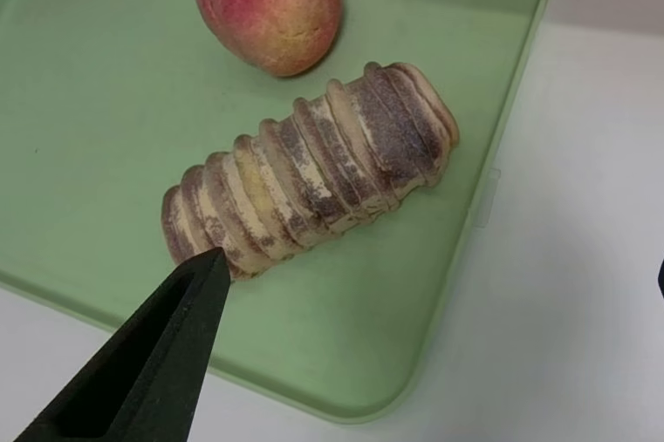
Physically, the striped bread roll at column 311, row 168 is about 148 mm in length.
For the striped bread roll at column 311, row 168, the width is 62 mm.
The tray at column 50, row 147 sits 358 mm from the camera.
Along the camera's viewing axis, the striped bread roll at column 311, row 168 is 257 mm out.
